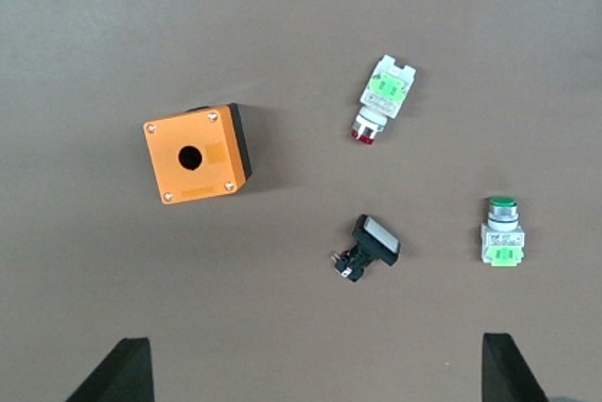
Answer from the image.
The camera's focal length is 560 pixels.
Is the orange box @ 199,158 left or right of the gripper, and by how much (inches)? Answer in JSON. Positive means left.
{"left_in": 5.3}
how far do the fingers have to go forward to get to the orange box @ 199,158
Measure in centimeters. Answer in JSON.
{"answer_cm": 35.4}
